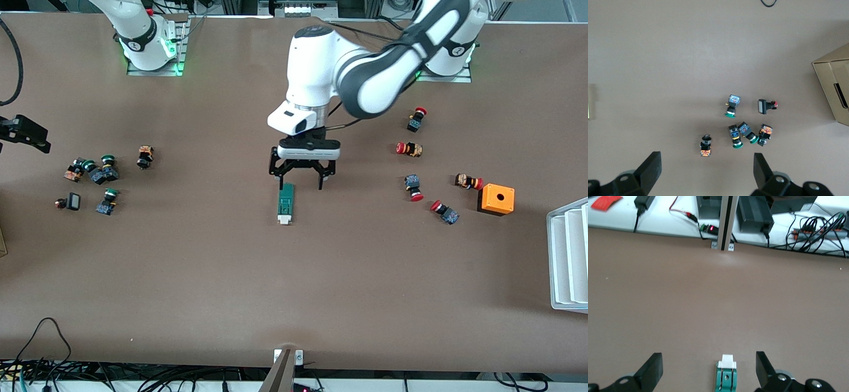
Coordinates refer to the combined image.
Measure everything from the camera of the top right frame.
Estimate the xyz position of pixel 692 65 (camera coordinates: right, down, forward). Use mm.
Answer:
(-96, -118, 554)

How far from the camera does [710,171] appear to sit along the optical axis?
2.004 ft

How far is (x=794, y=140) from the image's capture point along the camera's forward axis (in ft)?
1.954

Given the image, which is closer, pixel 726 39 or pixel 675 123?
pixel 726 39

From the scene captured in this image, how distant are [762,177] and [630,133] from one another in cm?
59.7

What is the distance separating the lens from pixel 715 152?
0.600 meters

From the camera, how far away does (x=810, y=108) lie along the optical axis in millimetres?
579

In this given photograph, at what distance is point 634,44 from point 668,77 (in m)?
0.162

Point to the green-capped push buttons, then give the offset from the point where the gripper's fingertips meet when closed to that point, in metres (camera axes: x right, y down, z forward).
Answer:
[745,130], offset (0.102, 0.054, 0.396)

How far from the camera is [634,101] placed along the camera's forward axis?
22.45 inches

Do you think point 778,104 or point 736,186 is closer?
point 778,104

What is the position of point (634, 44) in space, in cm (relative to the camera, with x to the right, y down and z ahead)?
(-29.6, -18.7, 54.3)

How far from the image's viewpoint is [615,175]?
23.93 inches

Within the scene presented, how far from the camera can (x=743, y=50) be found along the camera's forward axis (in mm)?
549

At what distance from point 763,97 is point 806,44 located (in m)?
0.237

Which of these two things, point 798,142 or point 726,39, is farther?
point 798,142

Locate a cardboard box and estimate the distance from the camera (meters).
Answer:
[834,87], 0.499 meters

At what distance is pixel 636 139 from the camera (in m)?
0.590

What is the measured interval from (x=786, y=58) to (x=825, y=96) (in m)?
0.203
